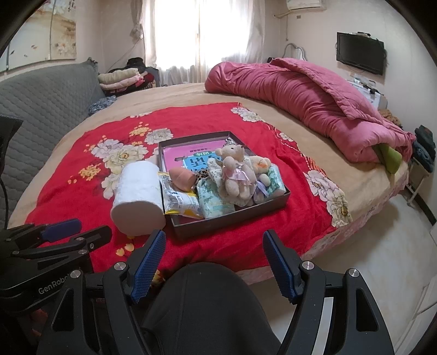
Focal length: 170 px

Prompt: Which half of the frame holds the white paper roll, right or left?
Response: left

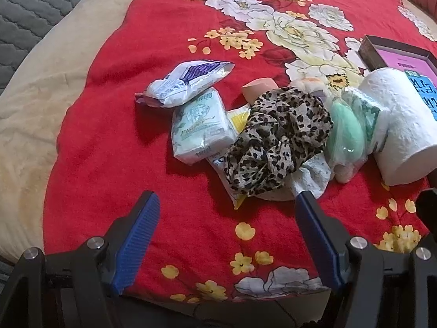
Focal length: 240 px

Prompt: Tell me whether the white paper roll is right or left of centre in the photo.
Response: right

